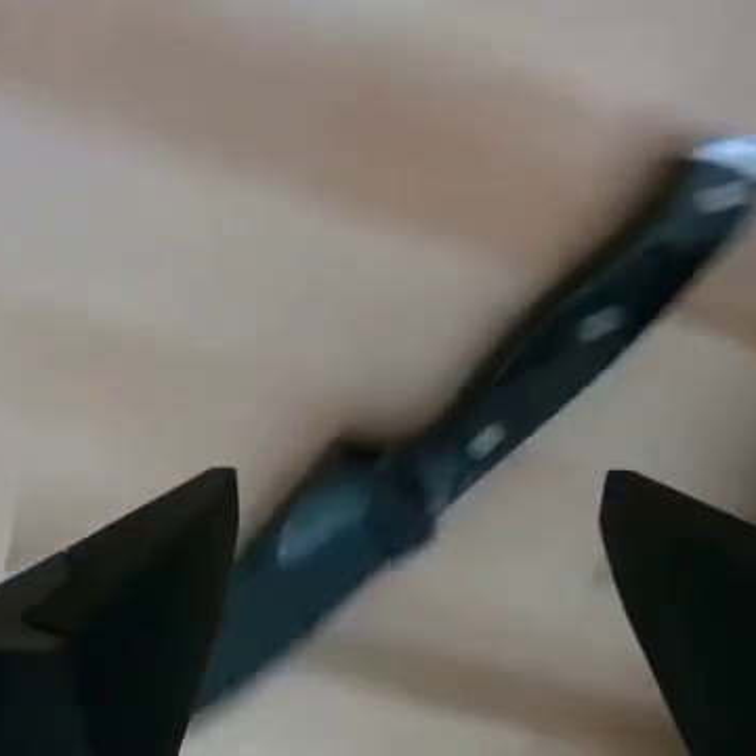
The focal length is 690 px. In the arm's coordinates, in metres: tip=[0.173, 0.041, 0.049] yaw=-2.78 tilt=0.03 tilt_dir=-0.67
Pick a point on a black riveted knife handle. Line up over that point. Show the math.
Black riveted knife handle: pixel (597, 311)
Where the gripper would land: (408, 374)
Error right in the picture ~ 0.041 m
Error up in the picture ~ 0.019 m
Picture right, in the arm's axes = (cos(yaw), sin(yaw)) = (cos(-2.78), sin(-2.78)) = (-0.935, -0.354)
Picture up, in the arm's axes = (-sin(yaw), cos(yaw)) = (0.354, -0.935)
Move = error right * picture right + error up * picture up = 0.041 * (-0.935, -0.354) + 0.019 * (0.354, -0.935) = (-0.032, -0.032) m
Goal = tip + move = (0.173, 0.041) + (-0.032, -0.032) = (0.141, 0.009) m
Distance to move = sqrt((-0.032)**2 + (-0.032)**2) = 0.045 m
Lined up already (within 0.02 m)? 0.045 >= 0.02, so no
